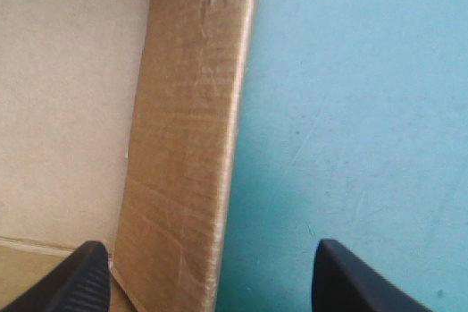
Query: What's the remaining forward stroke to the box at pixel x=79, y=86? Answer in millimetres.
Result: 143 mm.
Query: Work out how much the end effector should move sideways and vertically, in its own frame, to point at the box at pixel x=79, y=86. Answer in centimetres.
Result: 7.1 cm left, then 2.2 cm up.
